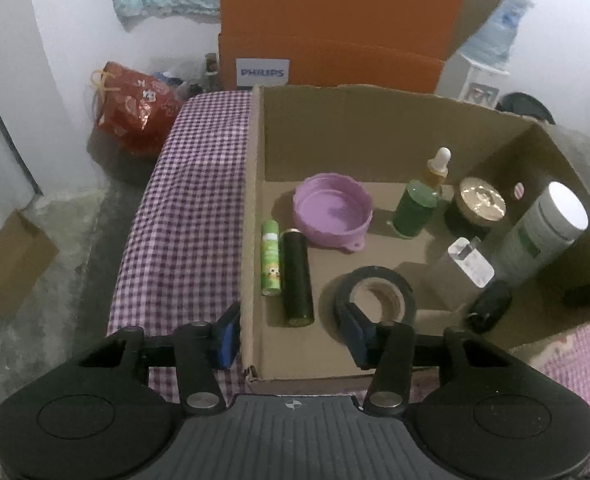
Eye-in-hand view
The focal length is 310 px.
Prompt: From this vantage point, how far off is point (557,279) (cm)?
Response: From the viewpoint of this photo, point (557,279) is 22.3 centimetres away.

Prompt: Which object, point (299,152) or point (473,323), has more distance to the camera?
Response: Looking at point (299,152) and point (473,323), the one further back is point (299,152).

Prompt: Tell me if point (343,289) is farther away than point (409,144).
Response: No

